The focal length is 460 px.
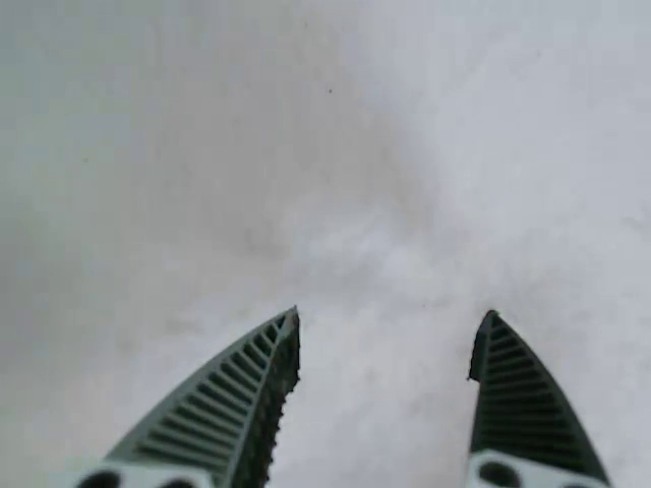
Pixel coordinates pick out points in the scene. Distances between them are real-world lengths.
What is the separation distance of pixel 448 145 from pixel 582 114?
4.5 cm

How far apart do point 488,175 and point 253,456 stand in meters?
0.11

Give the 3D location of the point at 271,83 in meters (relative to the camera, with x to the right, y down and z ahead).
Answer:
(-0.015, -0.046, 0.132)

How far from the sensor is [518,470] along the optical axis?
0.243 feet

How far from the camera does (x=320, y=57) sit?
133mm

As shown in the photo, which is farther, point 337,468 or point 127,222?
point 337,468

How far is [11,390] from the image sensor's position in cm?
13.5

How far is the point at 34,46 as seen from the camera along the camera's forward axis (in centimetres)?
12.3

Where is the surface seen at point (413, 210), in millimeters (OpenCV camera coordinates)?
(28, -11, 143)

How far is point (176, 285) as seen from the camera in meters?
0.14

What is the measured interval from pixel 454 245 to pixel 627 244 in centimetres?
6.0

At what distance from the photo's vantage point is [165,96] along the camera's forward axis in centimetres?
12.9

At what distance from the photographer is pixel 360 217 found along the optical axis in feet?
0.46

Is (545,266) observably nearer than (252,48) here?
No

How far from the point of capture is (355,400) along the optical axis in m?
0.15

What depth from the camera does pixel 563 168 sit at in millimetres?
147

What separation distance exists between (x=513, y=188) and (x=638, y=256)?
2.04 inches

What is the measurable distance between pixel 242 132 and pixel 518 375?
0.312ft

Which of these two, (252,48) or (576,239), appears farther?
(576,239)

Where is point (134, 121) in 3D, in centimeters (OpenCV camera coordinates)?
(-5.3, -3.5, 12.9)

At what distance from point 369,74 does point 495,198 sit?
0.181 feet
